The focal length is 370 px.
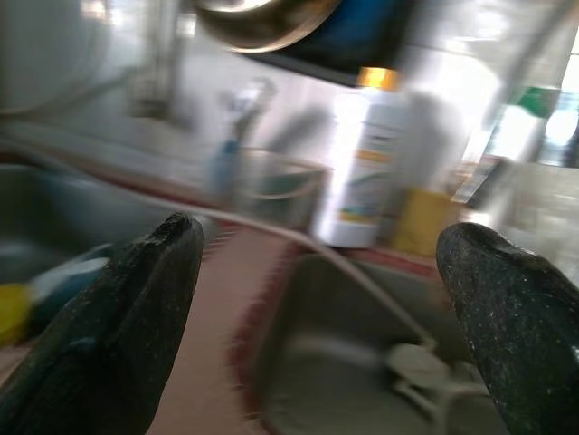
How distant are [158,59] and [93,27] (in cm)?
13.2

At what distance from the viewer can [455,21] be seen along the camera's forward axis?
47.3 cm

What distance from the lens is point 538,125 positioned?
42.6 cm

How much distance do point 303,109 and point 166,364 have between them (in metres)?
0.499

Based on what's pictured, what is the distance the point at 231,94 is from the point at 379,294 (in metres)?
0.360

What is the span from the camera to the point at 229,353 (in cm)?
24.7

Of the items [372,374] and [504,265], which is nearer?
[504,265]

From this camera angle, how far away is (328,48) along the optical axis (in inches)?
18.46

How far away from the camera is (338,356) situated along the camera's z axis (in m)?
0.504

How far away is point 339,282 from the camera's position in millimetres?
484

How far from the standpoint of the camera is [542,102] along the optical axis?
1.407 ft

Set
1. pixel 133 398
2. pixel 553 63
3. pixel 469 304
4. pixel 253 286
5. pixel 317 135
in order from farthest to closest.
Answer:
1. pixel 317 135
2. pixel 553 63
3. pixel 253 286
4. pixel 469 304
5. pixel 133 398

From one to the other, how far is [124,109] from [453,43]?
0.501m

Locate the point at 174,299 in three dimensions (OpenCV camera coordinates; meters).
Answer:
(-0.026, 0.019, 0.080)

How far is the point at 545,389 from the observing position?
63 mm

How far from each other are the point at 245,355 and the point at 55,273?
31.8cm

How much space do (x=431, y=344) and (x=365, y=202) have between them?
0.213m

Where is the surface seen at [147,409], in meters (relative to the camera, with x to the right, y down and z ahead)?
(-0.027, 0.037, 0.069)

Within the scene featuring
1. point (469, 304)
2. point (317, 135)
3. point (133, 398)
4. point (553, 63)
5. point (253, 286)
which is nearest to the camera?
point (133, 398)

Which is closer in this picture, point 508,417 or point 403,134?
point 508,417

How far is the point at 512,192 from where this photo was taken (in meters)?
0.448

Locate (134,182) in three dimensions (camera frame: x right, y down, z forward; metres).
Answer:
(-0.242, -0.047, 0.563)
